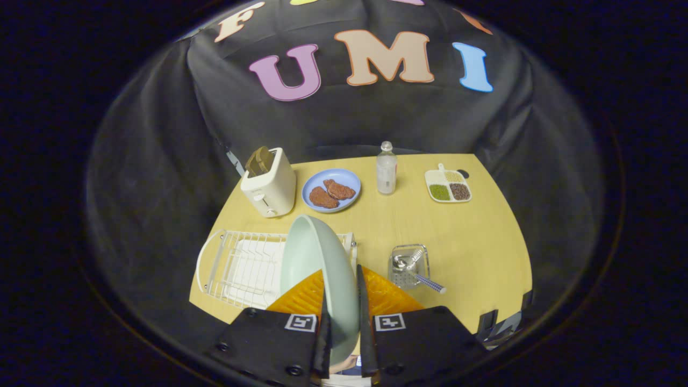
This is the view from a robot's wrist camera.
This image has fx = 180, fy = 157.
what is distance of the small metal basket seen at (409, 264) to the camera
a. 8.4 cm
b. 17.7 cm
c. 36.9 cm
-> c.
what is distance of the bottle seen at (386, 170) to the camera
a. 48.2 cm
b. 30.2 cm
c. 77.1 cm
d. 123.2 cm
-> a.
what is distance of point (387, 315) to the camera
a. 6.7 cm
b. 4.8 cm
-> a.
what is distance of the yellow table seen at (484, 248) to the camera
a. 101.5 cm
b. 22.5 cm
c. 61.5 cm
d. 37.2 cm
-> d.
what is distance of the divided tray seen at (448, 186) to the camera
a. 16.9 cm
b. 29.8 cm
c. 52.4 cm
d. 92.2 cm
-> c.
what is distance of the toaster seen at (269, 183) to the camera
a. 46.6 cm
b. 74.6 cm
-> a.
